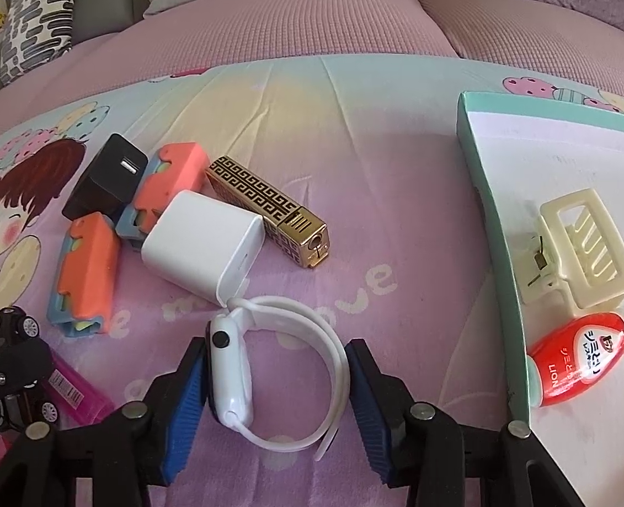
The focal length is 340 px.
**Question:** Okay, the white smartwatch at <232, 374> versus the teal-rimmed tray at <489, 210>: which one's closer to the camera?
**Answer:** white smartwatch

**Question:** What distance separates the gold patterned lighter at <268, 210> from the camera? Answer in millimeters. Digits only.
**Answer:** 150

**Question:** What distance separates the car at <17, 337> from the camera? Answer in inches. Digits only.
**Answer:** 4

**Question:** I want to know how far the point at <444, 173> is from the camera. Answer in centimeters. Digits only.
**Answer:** 17

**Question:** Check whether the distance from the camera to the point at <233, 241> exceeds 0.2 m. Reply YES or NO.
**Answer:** NO

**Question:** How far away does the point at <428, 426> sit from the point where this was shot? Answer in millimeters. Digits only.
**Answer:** 72

